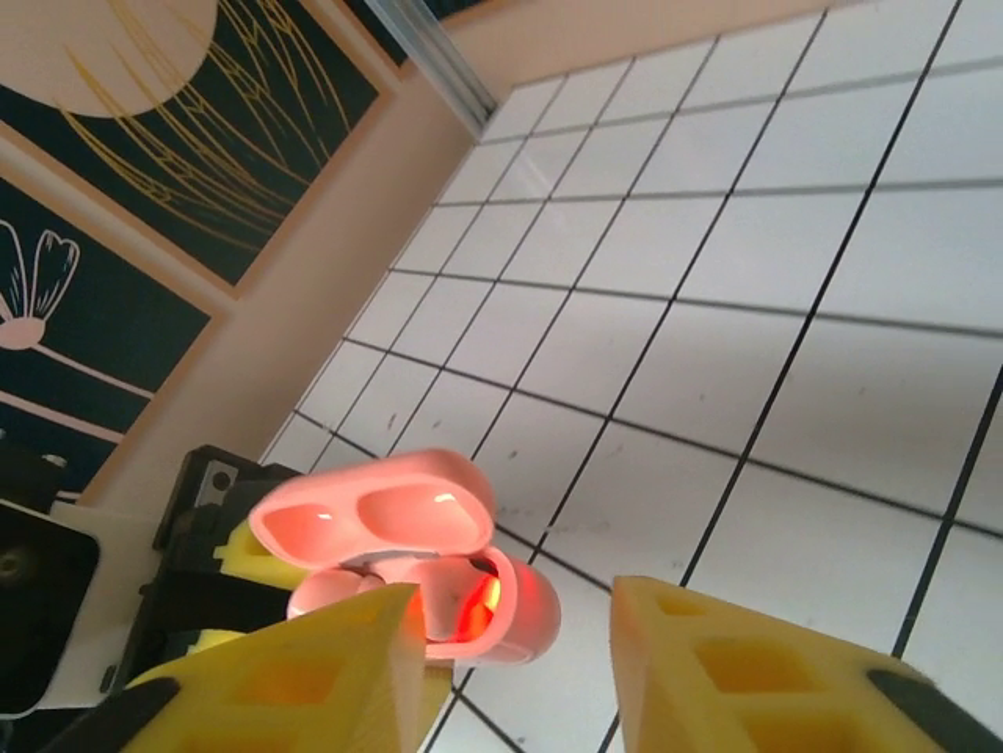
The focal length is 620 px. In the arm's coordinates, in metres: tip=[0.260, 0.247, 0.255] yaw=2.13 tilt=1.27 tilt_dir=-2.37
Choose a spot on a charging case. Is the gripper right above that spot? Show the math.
Charging case: at (405, 518)
Where the gripper would land: below the picture
Gap right in the picture ~ -0.028 m
Gap up in the picture ~ 0.027 m
Picture right, in the arm's axes = (cos(yaw), sin(yaw)) = (cos(2.13), sin(2.13)) = (-0.531, 0.848)
Picture up, in the arm's axes = (-sin(yaw), cos(yaw)) = (-0.848, -0.531)
Move = gap right * picture right + gap up * picture up = -0.028 * (-0.531, 0.848) + 0.027 * (-0.848, -0.531) = (-0.008, -0.038) m
Goal = tip + move = (0.260, 0.247) + (-0.008, -0.038) = (0.252, 0.209) m
Length of the move = sqrt((-0.008)**2 + (-0.038)**2) = 0.039 m
Lined up (within 0.02 m)? 0.039 >= 0.02, so no
